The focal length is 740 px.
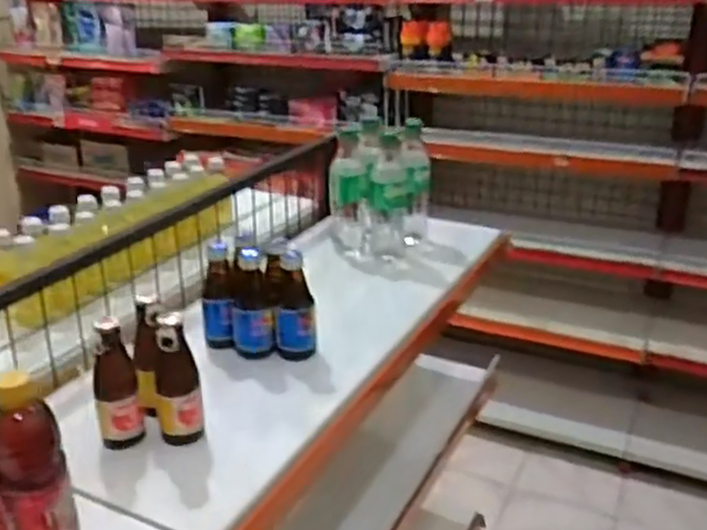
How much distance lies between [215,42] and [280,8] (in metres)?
0.258

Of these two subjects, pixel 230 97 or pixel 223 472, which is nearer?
pixel 223 472

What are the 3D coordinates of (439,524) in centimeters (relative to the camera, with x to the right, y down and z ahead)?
(15.7, 47.6, 137.0)

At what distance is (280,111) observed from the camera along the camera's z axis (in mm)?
2442

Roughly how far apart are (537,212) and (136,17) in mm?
1579

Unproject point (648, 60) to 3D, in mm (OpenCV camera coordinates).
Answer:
(754, -524, 1946)

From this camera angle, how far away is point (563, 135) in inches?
86.94

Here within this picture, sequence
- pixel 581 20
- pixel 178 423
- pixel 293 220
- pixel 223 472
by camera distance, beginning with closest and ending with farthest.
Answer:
pixel 178 423 → pixel 223 472 → pixel 293 220 → pixel 581 20

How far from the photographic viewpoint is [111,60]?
8.987ft

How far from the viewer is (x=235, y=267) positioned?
0.906 metres

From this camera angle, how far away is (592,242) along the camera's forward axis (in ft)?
7.509

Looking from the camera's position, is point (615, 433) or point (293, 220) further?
point (615, 433)

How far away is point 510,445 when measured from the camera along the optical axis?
2267mm

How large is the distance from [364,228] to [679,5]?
1378 mm

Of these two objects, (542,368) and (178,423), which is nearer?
(178,423)

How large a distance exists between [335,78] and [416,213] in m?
1.180

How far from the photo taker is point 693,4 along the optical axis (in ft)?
6.601

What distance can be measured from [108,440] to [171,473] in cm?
9.5

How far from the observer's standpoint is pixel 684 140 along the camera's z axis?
208.5cm

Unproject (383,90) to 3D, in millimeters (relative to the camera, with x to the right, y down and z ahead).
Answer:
(89, -526, 2241)

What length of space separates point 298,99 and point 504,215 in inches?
30.55

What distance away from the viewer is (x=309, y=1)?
7.874 feet

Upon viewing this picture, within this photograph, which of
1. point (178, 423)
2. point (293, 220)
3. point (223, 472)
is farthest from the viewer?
point (293, 220)
